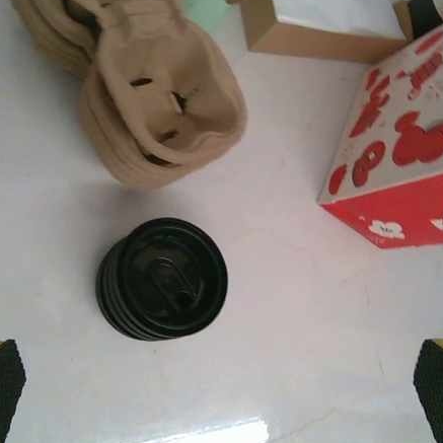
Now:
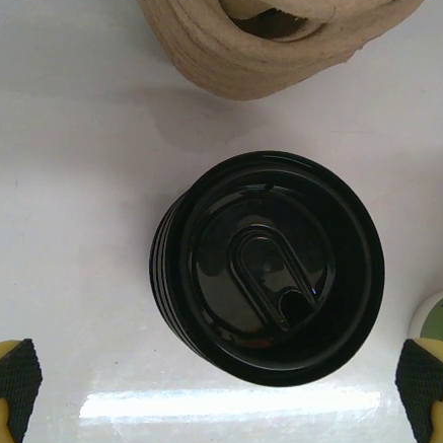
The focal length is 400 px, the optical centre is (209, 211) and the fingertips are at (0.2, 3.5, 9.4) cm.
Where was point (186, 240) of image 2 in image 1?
[125, 266]
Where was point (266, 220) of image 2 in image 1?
[165, 255]
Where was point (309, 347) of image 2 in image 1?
[192, 318]
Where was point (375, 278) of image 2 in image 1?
[223, 282]
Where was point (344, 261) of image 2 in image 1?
[207, 275]
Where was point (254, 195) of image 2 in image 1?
[158, 241]
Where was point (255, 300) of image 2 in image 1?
[163, 298]
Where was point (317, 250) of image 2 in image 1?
[194, 270]
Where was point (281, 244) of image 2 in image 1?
[174, 268]
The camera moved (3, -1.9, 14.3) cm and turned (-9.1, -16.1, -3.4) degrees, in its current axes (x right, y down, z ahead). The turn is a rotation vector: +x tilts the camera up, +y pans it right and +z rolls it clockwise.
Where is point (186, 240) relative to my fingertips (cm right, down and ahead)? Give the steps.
In image 1: (125, 266)
Lens distortion: small
With the camera's turn undone = (125, 266) rotated by (9.1, 16.1, 3.4) degrees = (238, 200)
Disparity in x = 238 − 186 = 52 px
Pixels from centre = 238 − 209 = 29 px
Depth = (focal length × move right − pixels from centre × move ahead) / disparity = (400 × 3 − 29 × 14.3) / 52 = (1200 − 414.7) / 52 = 785.3 / 52 = 15.1 cm
Right of the camera = (x − centre x) × depth / focal length = (186 − 209) × 15.1 / 400 = -0.9 cm
Down from the camera = (y − centre y) × depth / focal length = (240 − 211) × 15.1 / 400 = 1.1 cm
From the fingertips = (right, down, depth) − fingertips = (-0.9, 1.1, 15.1) − (0.2, 3.5, 9.4) = (-1.1, -2.4, 5.7) cm
Would the fingertips close on that exact spot? no
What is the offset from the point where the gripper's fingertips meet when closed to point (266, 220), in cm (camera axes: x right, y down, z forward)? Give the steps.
In image 1: (165, 255)
Lens distortion: small
With the camera's turn undone = (165, 255) rotated by (9.1, 16.1, 3.4) degrees = (278, 192)
Disparity in y = 192 − 220 = -28 px
Pixels from centre = 192 − 211 = -19 px
Depth = (focal length × move down − pixels from centre × move ahead) / disparity = (400 × (-1.9) − (-19) × 14.3) / (-28) = (-760 − (-271.7)) / (-28) = -488.3 / (-28) = 17.4 cm
Right of the camera = (x − centre x) × depth / focal length = (266 − 209) × 17.4 / 400 = 2.5 cm
Down from the camera = (y − centre y) × depth / focal length = (220 − 211) × 17.4 / 400 = 0.4 cm
From the fingertips = (right, down, depth) − fingertips = (2.5, 0.4, 17.4) − (0.2, 3.5, 9.4) = (2.3, -3.1, 8.0) cm
Would the fingertips close on that exact spot? no
